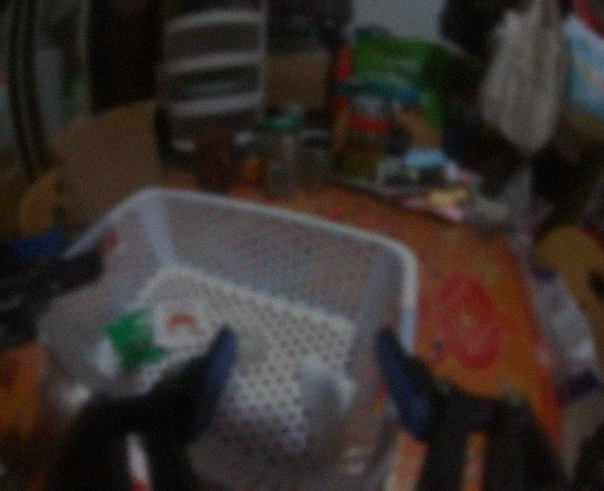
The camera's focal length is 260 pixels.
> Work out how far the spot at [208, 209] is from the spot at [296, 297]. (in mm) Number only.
138
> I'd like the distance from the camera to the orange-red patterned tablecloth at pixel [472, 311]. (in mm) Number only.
315
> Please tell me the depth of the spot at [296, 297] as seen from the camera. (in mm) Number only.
296
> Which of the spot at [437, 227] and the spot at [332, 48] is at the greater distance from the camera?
spot at [332, 48]
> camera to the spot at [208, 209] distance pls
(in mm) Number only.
269
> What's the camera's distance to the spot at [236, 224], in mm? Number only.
269
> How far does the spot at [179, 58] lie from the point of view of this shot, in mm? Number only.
418
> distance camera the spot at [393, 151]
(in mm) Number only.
549
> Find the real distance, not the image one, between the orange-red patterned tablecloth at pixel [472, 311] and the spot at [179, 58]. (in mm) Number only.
721
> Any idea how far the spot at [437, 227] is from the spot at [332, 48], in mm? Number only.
759
